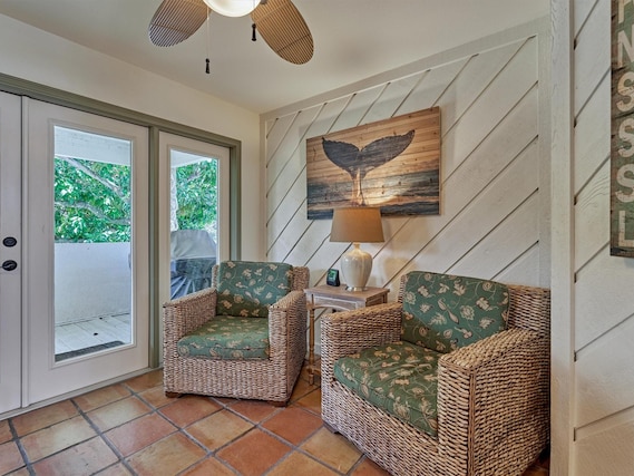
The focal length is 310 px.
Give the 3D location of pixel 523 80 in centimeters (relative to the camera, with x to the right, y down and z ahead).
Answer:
(126, -96, 193)

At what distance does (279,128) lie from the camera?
318 centimetres

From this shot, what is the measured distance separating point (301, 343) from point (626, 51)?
2286mm

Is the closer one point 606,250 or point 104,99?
point 606,250

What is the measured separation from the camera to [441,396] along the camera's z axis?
1.21 meters

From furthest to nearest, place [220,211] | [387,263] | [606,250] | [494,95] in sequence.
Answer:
[220,211]
[387,263]
[494,95]
[606,250]

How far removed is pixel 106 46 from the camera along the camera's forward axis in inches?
82.9

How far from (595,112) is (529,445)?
144 centimetres

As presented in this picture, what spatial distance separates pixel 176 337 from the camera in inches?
81.0

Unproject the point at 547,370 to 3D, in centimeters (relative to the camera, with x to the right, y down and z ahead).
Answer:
(111, 64, 153)

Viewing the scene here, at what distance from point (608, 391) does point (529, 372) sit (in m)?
0.28

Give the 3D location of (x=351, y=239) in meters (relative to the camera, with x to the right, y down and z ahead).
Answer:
(0.24, 0.01, 2.19)

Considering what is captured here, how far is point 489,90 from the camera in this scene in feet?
6.71

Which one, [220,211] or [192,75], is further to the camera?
[220,211]

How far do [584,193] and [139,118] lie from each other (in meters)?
2.79

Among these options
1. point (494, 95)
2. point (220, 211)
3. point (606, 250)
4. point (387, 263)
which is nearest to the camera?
point (606, 250)

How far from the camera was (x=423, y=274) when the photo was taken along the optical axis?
1.99 metres

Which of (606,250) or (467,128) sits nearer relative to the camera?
(606,250)

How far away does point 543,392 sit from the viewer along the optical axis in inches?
59.3

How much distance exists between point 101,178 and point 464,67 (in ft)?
8.84

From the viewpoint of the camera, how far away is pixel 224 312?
252cm

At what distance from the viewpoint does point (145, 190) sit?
249 centimetres

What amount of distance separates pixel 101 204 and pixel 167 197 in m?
0.48
